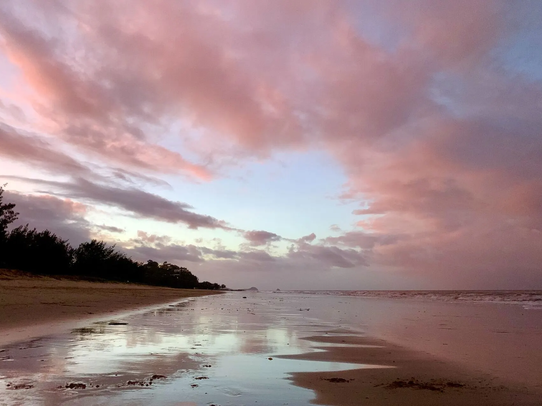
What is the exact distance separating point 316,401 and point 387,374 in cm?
212

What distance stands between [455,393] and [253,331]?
702 centimetres

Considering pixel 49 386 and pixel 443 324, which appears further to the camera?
pixel 443 324

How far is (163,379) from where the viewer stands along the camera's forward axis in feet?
17.0

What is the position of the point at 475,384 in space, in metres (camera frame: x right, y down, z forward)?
(3.21, 2.85, 5.60)

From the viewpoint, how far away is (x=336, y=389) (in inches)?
203

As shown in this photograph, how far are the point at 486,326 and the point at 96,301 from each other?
801 inches

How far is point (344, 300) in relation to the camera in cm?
4070

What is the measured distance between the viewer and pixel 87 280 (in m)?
51.1

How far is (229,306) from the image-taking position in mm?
25671

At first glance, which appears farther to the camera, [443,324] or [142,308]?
[142,308]

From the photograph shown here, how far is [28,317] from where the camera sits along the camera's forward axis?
11651mm

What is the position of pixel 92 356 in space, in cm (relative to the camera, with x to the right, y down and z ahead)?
(-330, 284, 657)

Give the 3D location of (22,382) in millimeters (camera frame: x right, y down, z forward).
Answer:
(-3299, 2391, 4718)

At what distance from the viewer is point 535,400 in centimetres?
483

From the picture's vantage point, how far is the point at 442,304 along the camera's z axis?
30258 millimetres

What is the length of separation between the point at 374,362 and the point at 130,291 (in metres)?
38.5

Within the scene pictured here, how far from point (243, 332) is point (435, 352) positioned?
17.6ft

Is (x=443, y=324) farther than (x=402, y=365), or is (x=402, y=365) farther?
(x=443, y=324)

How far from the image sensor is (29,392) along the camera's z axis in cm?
433

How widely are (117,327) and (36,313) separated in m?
4.19

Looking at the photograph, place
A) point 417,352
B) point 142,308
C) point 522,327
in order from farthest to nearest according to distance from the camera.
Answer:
point 142,308, point 522,327, point 417,352

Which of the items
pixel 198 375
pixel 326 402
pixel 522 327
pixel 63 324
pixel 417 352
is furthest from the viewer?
pixel 522 327
